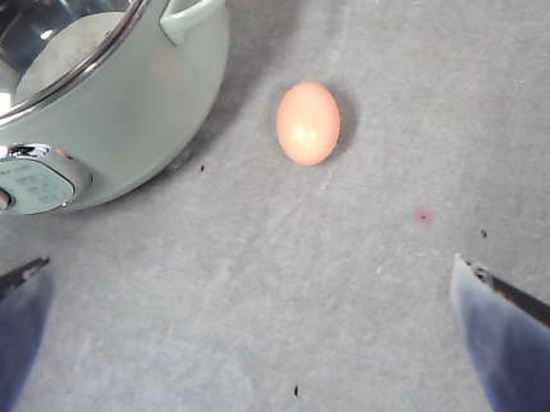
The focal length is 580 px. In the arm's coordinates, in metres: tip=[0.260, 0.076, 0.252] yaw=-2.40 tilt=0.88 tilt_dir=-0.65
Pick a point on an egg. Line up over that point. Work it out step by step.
Egg: pixel (309, 124)
Where the gripper would land: (348, 395)
Gap right in the image ≈ -0.012 m
Gap up in the image ≈ 0.157 m
Image right, in the arm's axes = (cos(yaw), sin(yaw)) = (cos(-2.40), sin(-2.40)) = (-0.737, -0.675)
Image up, in the arm's axes = (-sin(yaw), cos(yaw)) = (0.675, -0.737)
Move = gap right × image right + gap up × image up = -0.012 × (-0.737, -0.675) + 0.157 × (0.675, -0.737) = (0.115, -0.108) m
Goal = tip + move = (0.260, 0.076) + (0.115, -0.108) = (0.375, -0.032) m
Distance to move = √(0.115² + (-0.108)²) = 0.158 m
Lined up already (within 0.02 m)? 0.158 ≥ 0.02, so no
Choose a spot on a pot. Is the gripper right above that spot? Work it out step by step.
Pot: pixel (116, 98)
Where the gripper would land: (348, 395)
Gap right in the image ≈ -0.111 m
Gap up in the image ≈ 0.144 m
Image right, in the arm's axes = (cos(yaw), sin(yaw)) = (cos(-2.40), sin(-2.40)) = (-0.737, -0.675)
Image up, in the arm's axes = (-sin(yaw), cos(yaw)) = (0.675, -0.737)
Move = gap right × image right + gap up × image up = -0.111 × (-0.737, -0.675) + 0.144 × (0.675, -0.737) = (0.179, -0.031) m
Goal = tip + move = (0.260, 0.076) + (0.179, -0.031) = (0.439, 0.045) m
Distance to move = √(0.179² + (-0.031)²) = 0.182 m
Lined up (within 0.02 m)? 0.182 ≥ 0.02, so no
